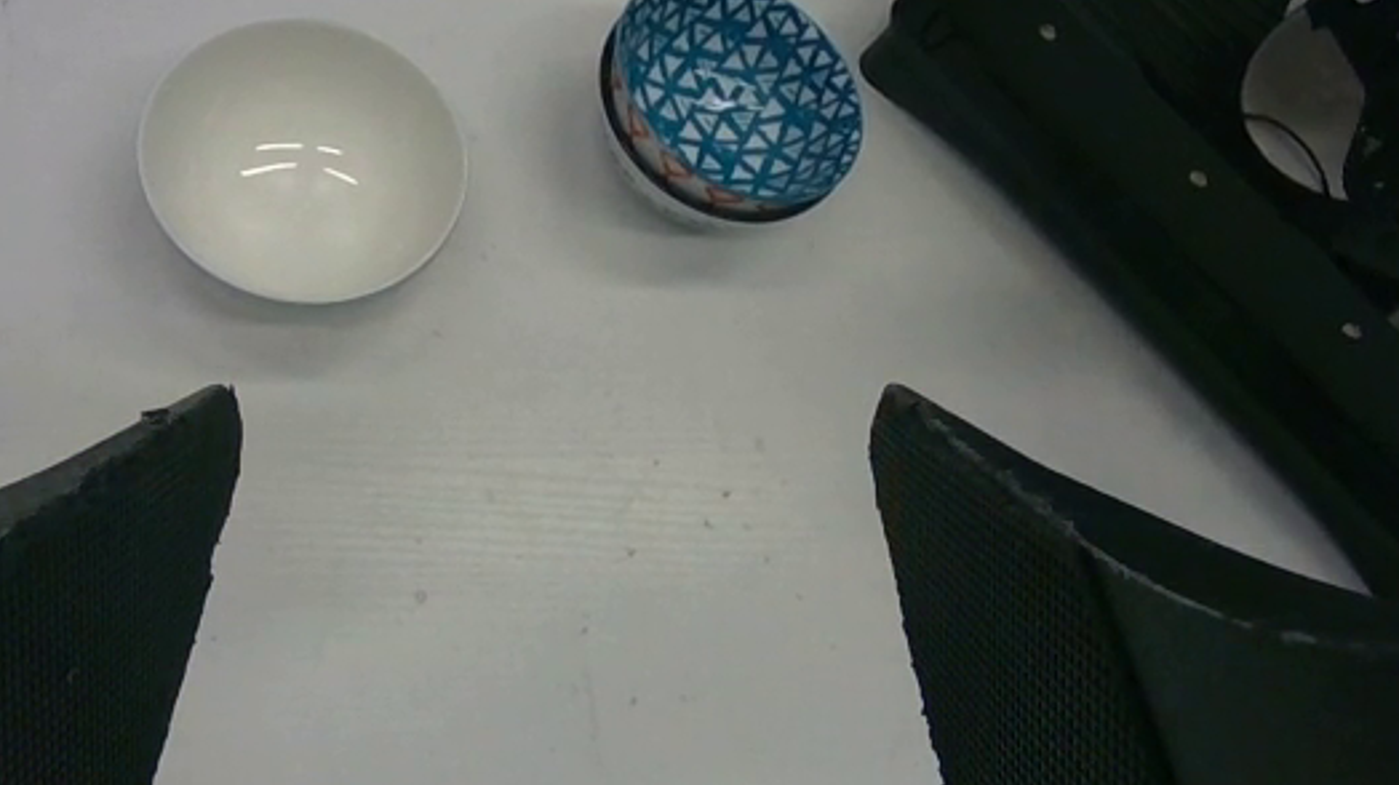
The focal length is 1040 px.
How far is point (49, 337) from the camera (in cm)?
38.5
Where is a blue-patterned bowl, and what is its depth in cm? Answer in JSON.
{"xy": [740, 86], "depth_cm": 49.3}
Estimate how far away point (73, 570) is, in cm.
9.9
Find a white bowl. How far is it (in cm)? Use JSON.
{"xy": [303, 153], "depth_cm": 44.2}
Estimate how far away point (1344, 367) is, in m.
0.476
